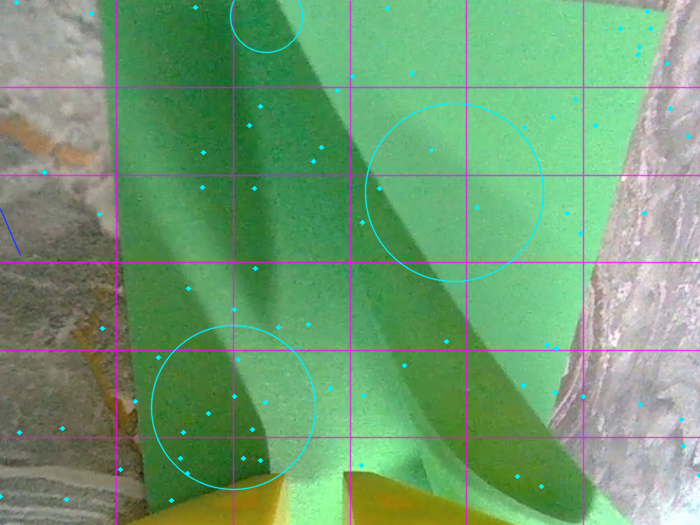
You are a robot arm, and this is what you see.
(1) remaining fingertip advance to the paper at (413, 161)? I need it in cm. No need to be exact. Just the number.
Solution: 1
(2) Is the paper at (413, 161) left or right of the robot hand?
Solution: right
